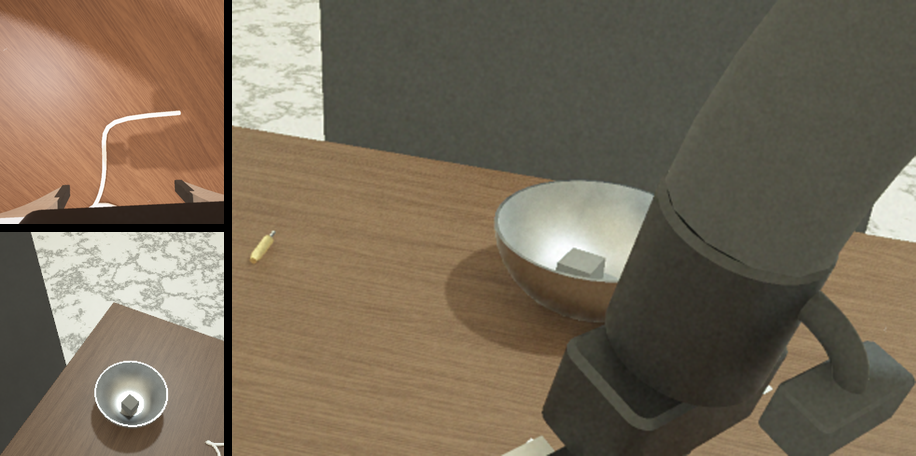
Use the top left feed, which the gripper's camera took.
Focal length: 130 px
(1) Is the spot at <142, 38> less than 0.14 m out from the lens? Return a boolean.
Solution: false
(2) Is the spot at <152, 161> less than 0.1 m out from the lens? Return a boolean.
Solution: false
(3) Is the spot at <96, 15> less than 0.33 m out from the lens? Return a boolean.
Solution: true
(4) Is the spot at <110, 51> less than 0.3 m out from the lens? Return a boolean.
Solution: true
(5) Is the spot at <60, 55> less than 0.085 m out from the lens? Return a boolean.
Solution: false
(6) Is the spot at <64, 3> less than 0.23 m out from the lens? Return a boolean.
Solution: true
